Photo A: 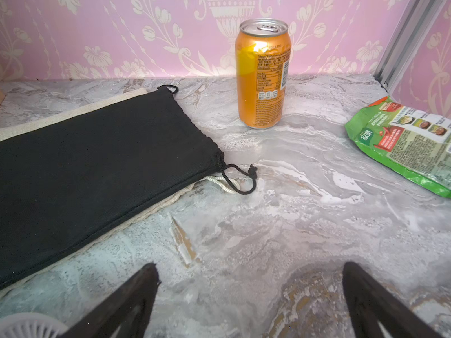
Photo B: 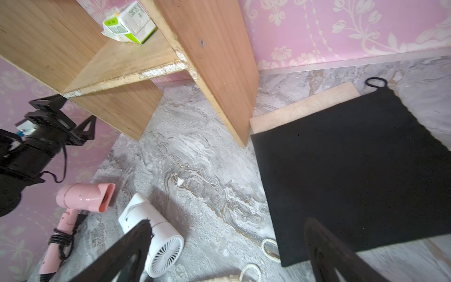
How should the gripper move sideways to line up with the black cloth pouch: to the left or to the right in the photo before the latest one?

left

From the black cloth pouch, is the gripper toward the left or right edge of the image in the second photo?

left

